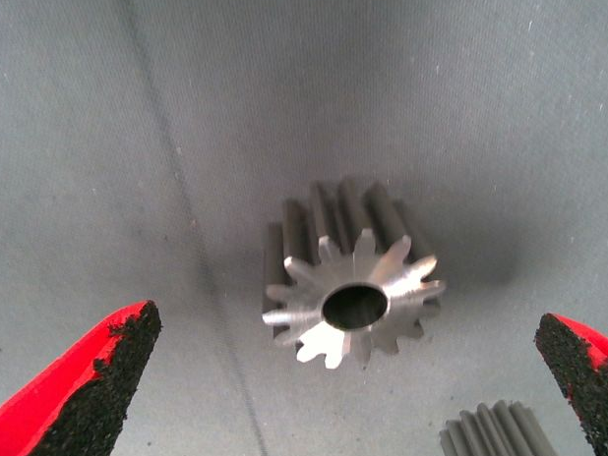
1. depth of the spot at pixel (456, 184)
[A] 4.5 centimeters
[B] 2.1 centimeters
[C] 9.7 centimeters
C
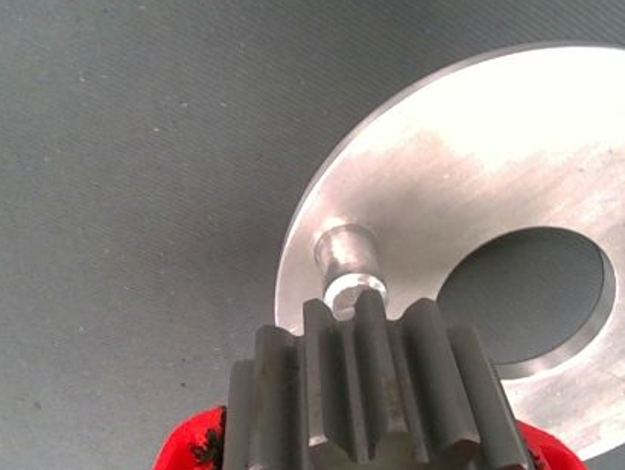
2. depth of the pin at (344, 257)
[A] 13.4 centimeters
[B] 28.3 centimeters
A
